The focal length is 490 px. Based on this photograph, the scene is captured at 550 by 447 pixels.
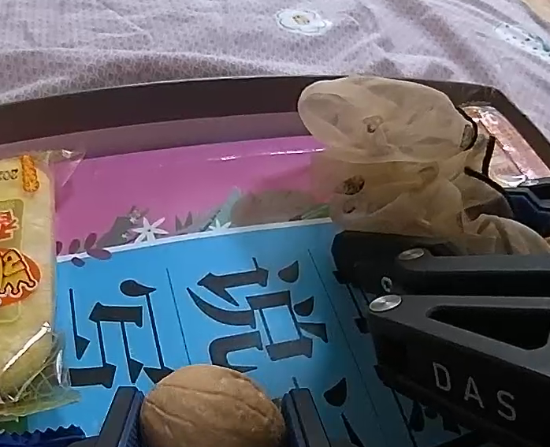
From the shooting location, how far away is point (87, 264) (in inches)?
6.05

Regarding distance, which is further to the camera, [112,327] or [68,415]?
[112,327]

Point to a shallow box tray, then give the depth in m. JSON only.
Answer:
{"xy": [68, 113], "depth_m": 0.171}

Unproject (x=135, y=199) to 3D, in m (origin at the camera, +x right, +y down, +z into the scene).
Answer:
(-0.052, -0.009, 0.176)

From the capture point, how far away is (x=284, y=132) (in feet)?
0.693

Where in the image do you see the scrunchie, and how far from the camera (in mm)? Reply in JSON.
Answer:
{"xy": [392, 152], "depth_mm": 137}

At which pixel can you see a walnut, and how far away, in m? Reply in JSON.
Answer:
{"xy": [214, 430], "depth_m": 0.094}

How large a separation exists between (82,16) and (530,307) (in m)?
0.276

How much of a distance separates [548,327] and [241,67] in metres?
0.194

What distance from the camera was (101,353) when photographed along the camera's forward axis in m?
0.134

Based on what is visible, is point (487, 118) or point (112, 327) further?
point (487, 118)

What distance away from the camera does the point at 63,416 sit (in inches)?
4.67

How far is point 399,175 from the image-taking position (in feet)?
0.450

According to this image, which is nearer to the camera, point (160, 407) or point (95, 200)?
point (160, 407)

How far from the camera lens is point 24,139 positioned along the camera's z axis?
169 millimetres

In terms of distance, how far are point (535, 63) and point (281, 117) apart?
27.4 cm

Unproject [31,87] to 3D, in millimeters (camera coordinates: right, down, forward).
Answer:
(-110, -65, 199)

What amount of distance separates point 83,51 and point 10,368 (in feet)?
0.534

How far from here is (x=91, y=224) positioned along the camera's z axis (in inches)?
6.50

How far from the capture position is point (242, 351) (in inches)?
5.63
